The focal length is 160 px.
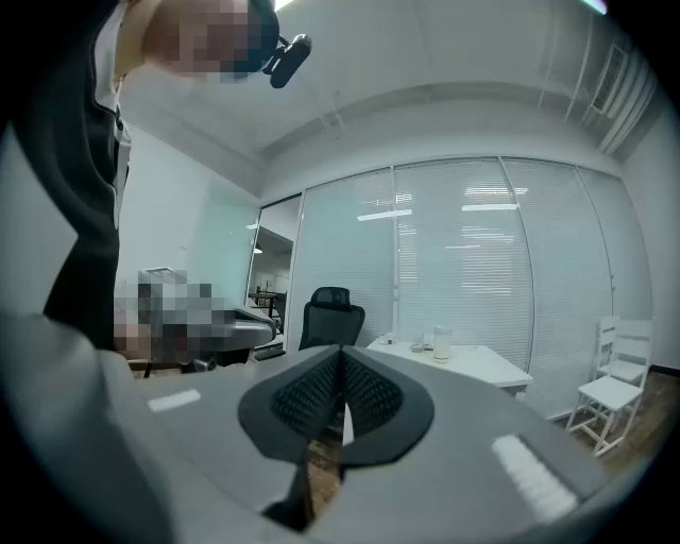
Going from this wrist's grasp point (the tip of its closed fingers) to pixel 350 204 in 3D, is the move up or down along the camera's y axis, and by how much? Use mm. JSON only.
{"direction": "up", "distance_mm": 712}

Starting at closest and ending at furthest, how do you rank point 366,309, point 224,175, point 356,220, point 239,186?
1. point 366,309
2. point 356,220
3. point 224,175
4. point 239,186

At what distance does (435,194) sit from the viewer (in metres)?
1.227

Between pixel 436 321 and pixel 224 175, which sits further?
pixel 224 175

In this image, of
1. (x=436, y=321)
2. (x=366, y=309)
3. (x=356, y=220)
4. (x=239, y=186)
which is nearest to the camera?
(x=436, y=321)

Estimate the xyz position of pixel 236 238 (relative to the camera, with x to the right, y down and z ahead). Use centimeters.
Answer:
(-146.3, -42.4, 196.5)

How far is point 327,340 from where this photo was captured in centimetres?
114.5

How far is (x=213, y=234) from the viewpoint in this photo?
166.3cm

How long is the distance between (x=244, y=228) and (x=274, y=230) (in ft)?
1.486

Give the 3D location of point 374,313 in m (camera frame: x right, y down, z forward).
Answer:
(0.262, 0.368, 1.282)

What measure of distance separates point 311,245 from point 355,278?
0.614 m

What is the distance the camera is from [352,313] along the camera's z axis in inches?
45.96

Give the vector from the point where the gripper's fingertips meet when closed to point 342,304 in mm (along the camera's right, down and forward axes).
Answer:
(7, 207, 1065)

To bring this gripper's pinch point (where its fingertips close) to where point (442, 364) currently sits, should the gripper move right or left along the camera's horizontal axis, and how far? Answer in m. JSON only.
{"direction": "right", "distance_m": 0.505}

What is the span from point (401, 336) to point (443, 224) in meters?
0.958

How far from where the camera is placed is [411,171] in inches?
53.26

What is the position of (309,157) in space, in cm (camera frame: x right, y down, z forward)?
(-46.5, -157.6, 198.6)

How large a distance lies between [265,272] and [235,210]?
1.068 m

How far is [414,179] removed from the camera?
1.329 metres

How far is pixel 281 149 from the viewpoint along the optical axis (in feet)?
7.565

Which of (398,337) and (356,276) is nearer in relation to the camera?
(398,337)

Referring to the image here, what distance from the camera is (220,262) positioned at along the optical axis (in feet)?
5.806

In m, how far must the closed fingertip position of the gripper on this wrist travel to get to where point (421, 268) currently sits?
1.253

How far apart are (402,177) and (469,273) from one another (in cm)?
105.1

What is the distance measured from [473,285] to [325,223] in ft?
4.757

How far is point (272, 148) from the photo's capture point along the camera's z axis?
88.27 inches

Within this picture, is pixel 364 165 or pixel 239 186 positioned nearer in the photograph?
pixel 364 165
